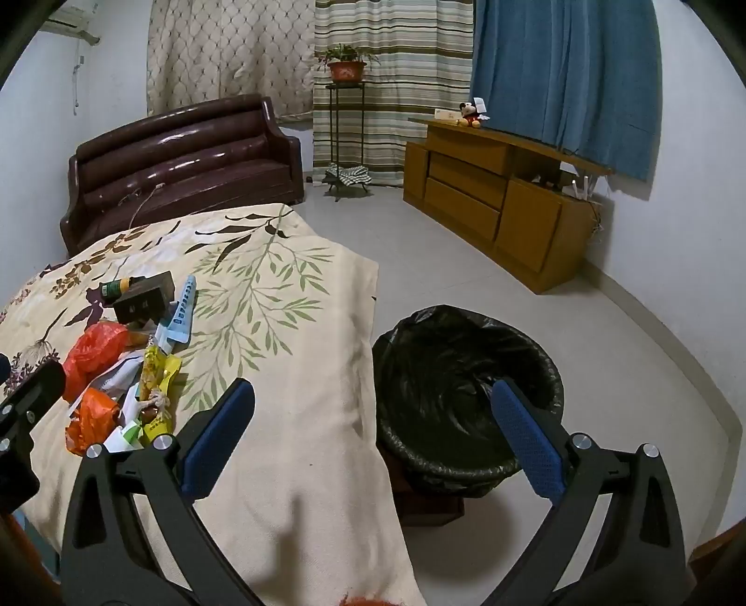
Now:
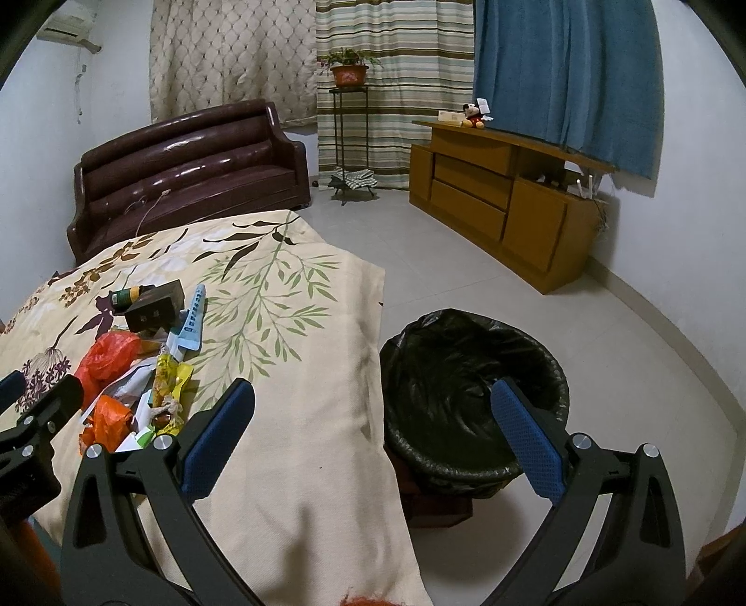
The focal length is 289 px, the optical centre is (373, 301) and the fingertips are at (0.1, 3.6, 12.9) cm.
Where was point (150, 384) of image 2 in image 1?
[138, 376]
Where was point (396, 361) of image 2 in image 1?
[388, 357]
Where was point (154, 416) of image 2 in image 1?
[141, 410]
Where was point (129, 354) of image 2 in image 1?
[117, 345]
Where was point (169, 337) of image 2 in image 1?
[158, 329]
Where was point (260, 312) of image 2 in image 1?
[251, 304]
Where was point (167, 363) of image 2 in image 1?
[155, 355]
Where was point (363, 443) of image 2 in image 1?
[355, 439]
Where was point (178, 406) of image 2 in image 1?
[165, 399]
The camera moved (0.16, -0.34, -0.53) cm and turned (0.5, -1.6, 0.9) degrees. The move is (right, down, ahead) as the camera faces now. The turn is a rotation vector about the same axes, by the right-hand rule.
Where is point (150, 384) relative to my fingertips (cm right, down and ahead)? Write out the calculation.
Same point in image 1: (138, 376)
Lens distortion: too large to triangulate
Estimated depth: about 17.6 cm
Right of the camera: about -18.2 cm
Down from the camera: about 6.8 cm
From the fingertips = (right, down, depth) - fingertips = (-18.2, 6.8, 17.6) - (0.1, 3.6, 12.9) = (-18.3, 3.2, 4.7) cm
Between the fingers? no
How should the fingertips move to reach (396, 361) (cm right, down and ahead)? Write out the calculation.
Same point in image 1: (388, 357)
Lens distortion: small
Corrected for the turn = (388, 357) rotated by (-0.5, 1.6, -0.9) degrees = (397, 359)
Shift in y = 359 - 361 = -2 px, too small to triangulate
Estimated depth: about 37.5 cm
Right of the camera: about 3.0 cm
Down from the camera: about 8.1 cm
From the fingertips = (right, down, depth) - fingertips = (3.0, 8.1, 37.5) - (0.1, 3.6, 12.9) = (2.9, 4.5, 24.6) cm
Between the fingers? no
